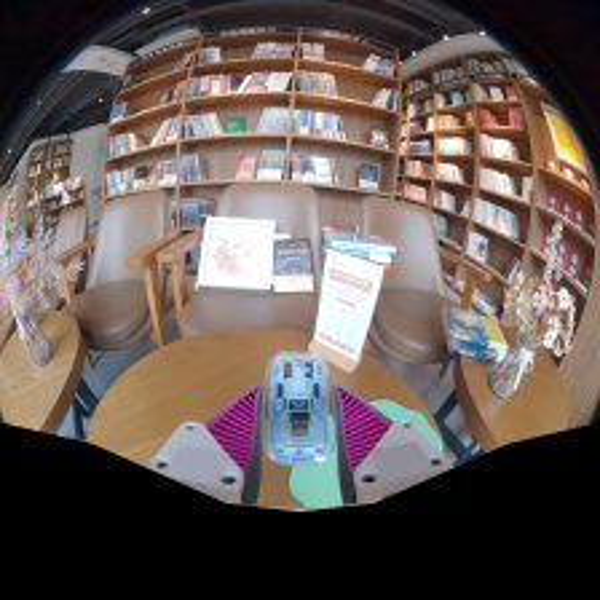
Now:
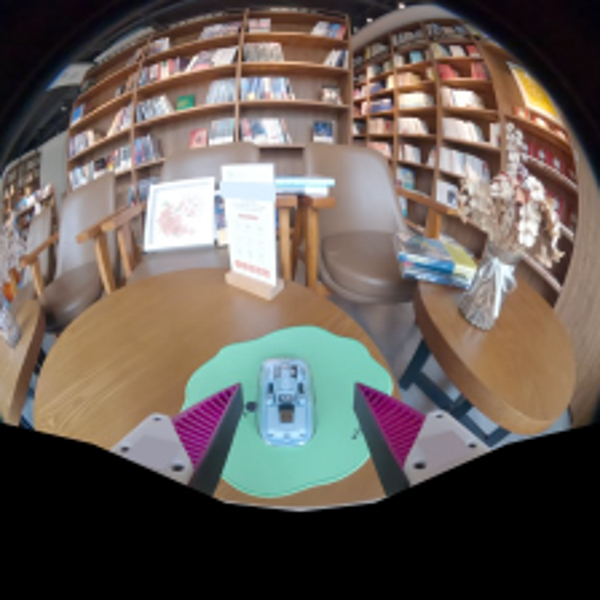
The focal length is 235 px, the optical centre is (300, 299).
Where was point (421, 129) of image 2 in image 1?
[459, 178]
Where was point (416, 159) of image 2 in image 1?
[451, 207]
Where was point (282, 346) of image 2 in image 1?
hidden
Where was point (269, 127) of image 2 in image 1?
[318, 164]
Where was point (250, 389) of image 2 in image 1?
hidden
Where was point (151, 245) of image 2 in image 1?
[205, 280]
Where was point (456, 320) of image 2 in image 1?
[485, 390]
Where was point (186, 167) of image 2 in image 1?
[244, 204]
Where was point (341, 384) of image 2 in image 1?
hidden
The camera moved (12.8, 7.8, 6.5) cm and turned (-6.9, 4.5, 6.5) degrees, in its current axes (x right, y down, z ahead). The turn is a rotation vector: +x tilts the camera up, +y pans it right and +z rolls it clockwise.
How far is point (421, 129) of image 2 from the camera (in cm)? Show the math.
Match in image 1: (459, 178)
Lens distortion: too large to triangulate
Depth by eye: about 177.8 cm
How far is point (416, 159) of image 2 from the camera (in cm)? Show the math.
Match in image 1: (451, 207)
Lens distortion: too large to triangulate
Depth by eye: about 215.7 cm
